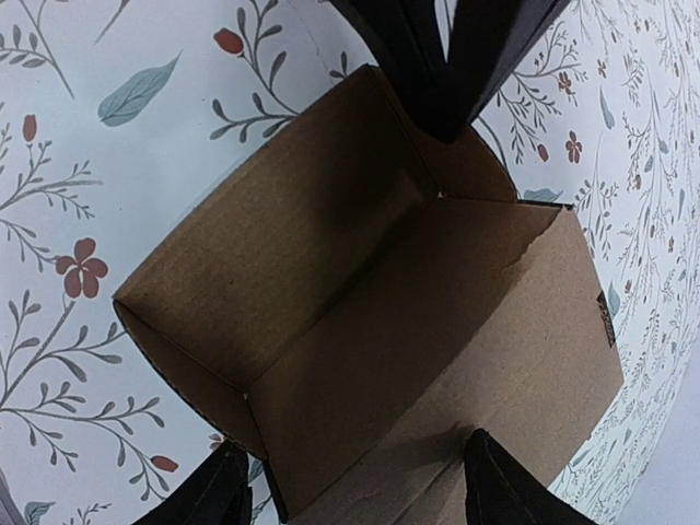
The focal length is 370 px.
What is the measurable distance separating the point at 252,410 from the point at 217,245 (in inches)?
2.15

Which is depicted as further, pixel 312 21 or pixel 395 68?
pixel 312 21

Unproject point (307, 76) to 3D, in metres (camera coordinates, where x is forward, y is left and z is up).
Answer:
(0.113, 0.015, 0.061)

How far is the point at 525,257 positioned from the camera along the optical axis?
88 mm

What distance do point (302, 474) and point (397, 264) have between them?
0.235ft

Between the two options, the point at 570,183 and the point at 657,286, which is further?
the point at 657,286

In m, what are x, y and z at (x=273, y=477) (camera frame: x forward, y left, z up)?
(0.086, 0.021, -0.058)

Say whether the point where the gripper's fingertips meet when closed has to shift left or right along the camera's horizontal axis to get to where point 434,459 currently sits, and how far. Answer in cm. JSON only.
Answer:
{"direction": "right", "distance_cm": 2.0}

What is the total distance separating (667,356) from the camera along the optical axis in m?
0.314

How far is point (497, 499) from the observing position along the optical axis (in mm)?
68

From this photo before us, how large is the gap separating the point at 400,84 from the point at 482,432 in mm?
94

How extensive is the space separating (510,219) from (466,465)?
72 millimetres

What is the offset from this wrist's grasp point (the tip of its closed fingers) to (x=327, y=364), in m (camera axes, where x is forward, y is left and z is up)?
(0.014, 0.008, 0.022)

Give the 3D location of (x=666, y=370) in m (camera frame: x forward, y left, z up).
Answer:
(0.325, -0.379, -0.132)

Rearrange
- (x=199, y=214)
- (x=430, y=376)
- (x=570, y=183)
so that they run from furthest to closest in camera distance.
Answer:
1. (x=570, y=183)
2. (x=199, y=214)
3. (x=430, y=376)

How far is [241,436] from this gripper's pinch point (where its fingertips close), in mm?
33

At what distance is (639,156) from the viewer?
0.680ft

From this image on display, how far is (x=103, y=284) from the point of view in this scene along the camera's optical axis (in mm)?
100

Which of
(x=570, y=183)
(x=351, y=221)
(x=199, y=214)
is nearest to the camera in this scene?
(x=199, y=214)

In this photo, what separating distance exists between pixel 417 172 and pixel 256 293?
0.070m

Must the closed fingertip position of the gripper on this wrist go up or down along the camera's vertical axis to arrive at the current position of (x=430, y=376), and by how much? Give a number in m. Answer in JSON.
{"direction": "up", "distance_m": 0.026}

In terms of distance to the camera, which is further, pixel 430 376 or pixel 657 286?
pixel 657 286

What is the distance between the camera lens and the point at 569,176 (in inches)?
6.85

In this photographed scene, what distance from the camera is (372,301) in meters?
0.117

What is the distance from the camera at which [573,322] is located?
0.326 feet

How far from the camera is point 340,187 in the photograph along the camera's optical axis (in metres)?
0.120

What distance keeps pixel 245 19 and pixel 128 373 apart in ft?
0.409
